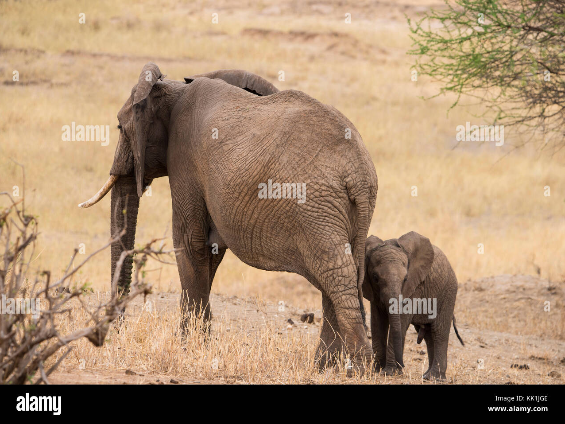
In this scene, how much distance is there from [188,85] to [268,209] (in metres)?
3.30

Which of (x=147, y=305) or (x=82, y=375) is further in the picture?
(x=147, y=305)

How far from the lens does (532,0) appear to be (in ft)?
80.5

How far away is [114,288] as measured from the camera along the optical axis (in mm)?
9890

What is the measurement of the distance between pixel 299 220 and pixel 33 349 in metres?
4.28

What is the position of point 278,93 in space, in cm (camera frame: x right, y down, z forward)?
(-4, -119, 1377)

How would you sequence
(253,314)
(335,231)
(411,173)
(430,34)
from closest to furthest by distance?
(335,231), (253,314), (430,34), (411,173)

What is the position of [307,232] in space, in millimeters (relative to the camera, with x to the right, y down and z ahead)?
(231, 188, 12469)

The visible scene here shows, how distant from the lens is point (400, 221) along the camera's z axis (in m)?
43.8

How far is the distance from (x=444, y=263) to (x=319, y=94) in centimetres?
4852

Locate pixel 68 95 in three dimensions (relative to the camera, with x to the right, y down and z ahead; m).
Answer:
(-8.97, -4.88, 57.68)

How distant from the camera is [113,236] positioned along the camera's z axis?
1511 centimetres

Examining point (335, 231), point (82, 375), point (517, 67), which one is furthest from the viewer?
point (517, 67)

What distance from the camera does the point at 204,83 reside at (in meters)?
15.3

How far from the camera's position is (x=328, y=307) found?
1417 centimetres

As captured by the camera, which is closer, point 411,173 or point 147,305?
point 147,305

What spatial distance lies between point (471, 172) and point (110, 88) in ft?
55.6

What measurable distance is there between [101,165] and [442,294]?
3128cm

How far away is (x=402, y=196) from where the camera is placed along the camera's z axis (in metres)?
48.5

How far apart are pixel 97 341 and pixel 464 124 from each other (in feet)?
190

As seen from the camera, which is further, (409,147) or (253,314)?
(409,147)

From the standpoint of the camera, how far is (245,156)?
13.0m

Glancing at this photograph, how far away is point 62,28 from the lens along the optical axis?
261 ft
